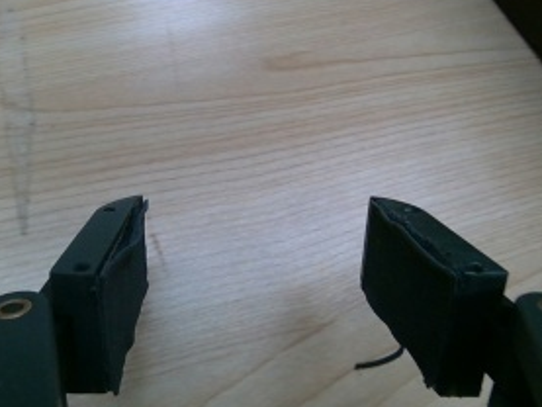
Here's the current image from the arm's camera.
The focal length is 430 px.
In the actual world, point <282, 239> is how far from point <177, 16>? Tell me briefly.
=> roughly 9.7 centimeters
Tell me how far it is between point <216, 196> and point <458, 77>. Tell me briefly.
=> Around 11.2 centimeters, point to point.
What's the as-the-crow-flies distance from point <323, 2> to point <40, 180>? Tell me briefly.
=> Estimated: 13.3 centimeters.
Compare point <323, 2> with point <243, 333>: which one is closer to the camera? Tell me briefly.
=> Going with point <243, 333>.
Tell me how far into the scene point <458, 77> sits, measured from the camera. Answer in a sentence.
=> The camera is 17.7 centimeters from point <458, 77>.
